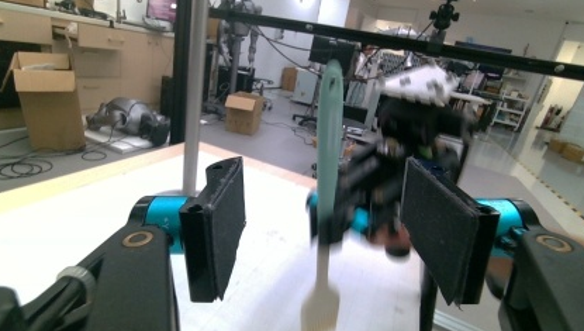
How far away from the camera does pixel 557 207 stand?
280.5 cm

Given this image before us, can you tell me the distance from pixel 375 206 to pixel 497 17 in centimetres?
510.7

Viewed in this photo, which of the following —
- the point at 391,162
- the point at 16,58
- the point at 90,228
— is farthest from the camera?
the point at 16,58

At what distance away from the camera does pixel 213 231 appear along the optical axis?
7.2 centimetres

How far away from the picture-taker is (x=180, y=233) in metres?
0.075

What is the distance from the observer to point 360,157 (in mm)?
249

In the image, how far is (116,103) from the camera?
7.943ft

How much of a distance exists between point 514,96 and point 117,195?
544.2cm

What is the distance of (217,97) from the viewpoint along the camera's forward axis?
371.8 cm

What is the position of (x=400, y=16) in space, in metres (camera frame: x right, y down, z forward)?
(1.430, -1.969, 4.001)

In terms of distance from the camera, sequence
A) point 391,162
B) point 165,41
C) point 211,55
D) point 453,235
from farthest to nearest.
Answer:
point 211,55, point 165,41, point 391,162, point 453,235

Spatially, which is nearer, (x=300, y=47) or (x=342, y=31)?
(x=342, y=31)

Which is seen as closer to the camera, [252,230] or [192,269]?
[192,269]

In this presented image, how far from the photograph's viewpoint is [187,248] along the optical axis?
7.2cm

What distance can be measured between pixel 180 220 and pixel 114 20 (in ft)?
10.499

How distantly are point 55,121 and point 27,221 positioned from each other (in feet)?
6.407

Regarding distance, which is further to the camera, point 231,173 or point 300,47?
point 300,47

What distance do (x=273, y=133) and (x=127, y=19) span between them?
176.9 cm

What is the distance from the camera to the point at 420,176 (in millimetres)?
90

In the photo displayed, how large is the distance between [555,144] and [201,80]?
5522mm

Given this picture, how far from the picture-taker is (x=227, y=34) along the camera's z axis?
348.4cm

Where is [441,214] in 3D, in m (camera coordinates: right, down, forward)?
(0.038, 0.013, 0.078)

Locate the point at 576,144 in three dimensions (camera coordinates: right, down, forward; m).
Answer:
(3.815, -0.283, 4.039)
